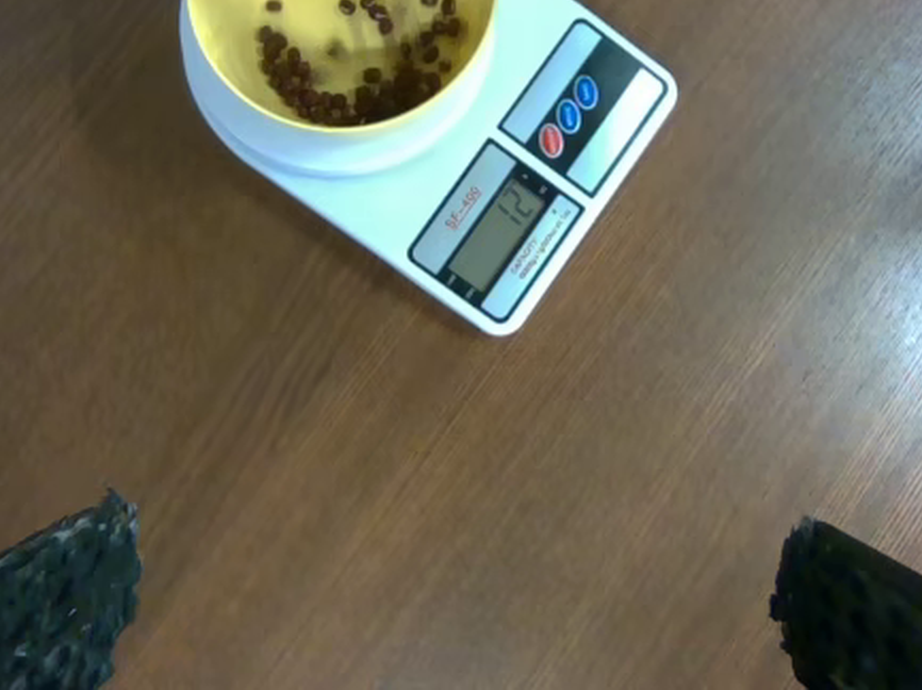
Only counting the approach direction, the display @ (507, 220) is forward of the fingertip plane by 234 mm.
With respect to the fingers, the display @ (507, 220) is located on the right.
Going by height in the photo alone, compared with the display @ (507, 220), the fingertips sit lower.
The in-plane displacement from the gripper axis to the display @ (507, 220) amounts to 18 mm to the right and 32 mm down.
